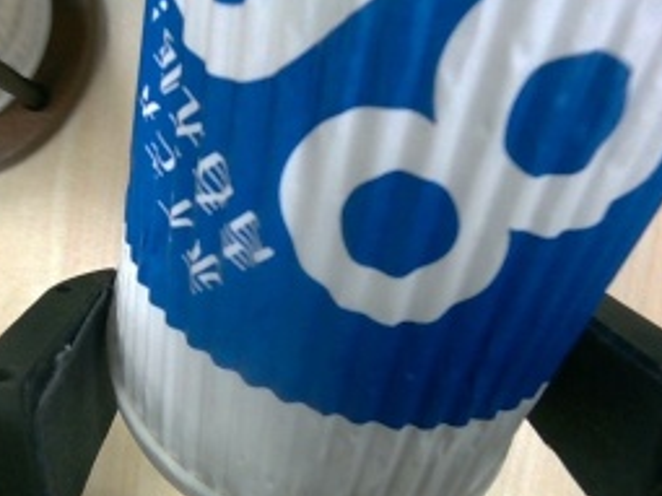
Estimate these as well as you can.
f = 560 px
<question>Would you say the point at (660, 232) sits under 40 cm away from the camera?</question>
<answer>Yes.</answer>
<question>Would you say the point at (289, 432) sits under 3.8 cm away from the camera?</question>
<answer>No.</answer>
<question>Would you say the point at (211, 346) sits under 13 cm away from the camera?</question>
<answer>Yes.</answer>
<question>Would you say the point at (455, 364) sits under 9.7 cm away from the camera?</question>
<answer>Yes.</answer>
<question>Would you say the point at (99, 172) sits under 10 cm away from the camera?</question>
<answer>No.</answer>
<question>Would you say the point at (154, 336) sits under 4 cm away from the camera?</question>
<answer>No.</answer>
